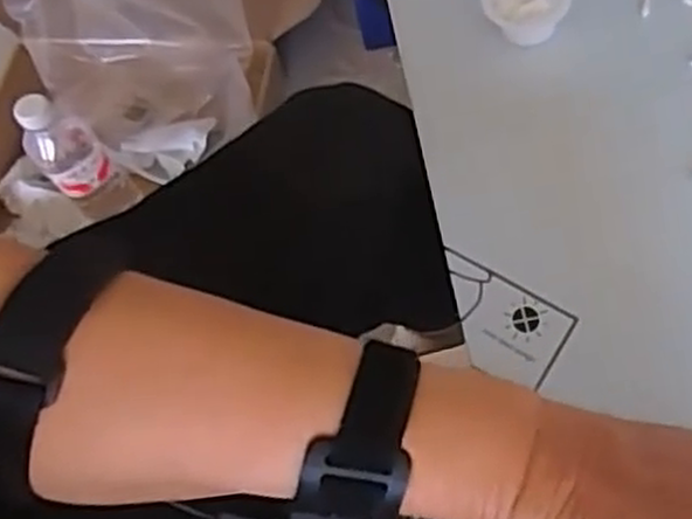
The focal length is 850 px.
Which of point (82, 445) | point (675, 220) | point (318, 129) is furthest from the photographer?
point (318, 129)

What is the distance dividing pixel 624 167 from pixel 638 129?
0.026 metres

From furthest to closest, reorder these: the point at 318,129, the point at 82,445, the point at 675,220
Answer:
1. the point at 318,129
2. the point at 675,220
3. the point at 82,445

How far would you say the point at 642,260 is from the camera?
44.2 centimetres

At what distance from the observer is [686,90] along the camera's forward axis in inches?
18.65

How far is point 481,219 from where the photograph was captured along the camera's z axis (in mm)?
471

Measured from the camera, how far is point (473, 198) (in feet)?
1.560

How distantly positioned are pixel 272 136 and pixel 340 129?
0.039m

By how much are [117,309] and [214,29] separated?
2.610ft

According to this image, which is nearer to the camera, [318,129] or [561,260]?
[561,260]

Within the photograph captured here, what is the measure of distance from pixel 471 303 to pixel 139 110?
2.330 ft

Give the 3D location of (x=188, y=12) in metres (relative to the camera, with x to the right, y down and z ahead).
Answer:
(-0.184, -0.296, 1.033)

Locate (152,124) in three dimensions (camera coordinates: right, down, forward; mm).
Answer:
(-223, -163, 1047)

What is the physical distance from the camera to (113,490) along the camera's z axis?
0.301 meters

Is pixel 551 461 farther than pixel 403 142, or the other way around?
pixel 403 142

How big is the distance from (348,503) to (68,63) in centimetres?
91.8

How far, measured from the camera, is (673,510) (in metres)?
0.276

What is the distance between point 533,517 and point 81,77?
938 millimetres

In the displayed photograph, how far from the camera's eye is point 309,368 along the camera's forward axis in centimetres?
30.8

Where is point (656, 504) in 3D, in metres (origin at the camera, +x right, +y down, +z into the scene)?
(0.102, 0.080, 0.279)

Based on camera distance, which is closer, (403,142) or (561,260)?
(561,260)

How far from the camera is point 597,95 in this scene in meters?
0.481

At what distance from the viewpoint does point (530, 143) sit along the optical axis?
47.9 centimetres
